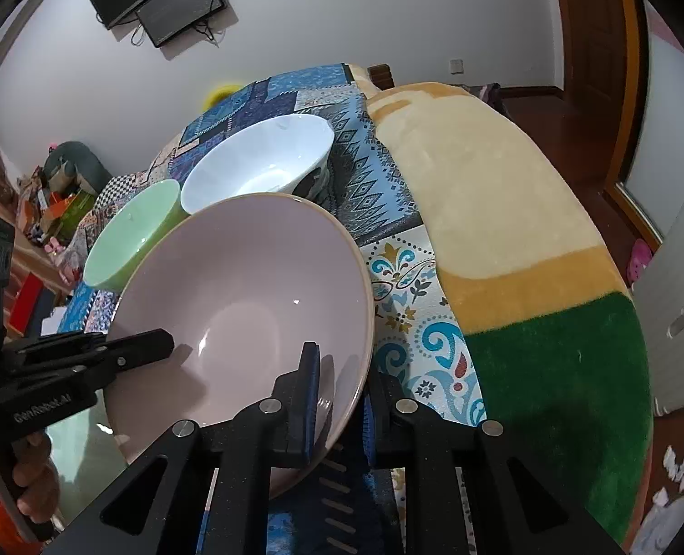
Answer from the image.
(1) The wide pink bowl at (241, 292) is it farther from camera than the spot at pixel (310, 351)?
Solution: Yes
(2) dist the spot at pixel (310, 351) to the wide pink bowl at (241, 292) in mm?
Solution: Around 88 millimeters
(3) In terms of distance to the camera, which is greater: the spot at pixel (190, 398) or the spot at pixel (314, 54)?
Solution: The spot at pixel (314, 54)
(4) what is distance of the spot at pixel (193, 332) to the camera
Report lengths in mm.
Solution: Around 166 millimeters
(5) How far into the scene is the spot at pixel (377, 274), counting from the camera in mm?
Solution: Around 160 millimeters
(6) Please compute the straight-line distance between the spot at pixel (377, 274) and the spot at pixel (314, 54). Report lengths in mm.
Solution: Around 1465 millimeters
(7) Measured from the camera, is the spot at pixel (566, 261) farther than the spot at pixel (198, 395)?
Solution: No
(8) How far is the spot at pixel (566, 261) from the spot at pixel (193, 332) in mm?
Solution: Around 233 millimeters
